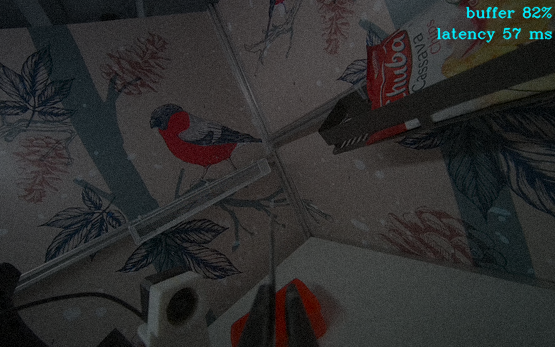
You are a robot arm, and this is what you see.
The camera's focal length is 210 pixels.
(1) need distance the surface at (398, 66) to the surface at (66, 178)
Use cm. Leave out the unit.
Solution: 82.8
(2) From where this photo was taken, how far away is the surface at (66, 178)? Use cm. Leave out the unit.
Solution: 57.8
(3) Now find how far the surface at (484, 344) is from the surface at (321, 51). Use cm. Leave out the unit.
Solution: 63.3
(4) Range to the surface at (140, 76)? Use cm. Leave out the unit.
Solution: 68.6
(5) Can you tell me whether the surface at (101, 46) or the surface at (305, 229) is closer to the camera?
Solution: surface at (101, 46)
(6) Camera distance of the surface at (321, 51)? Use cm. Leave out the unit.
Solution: 56.6
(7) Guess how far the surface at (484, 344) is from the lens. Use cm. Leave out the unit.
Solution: 31.7
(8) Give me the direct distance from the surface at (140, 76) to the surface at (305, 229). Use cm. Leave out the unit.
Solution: 80.8
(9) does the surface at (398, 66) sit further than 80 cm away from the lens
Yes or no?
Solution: No.
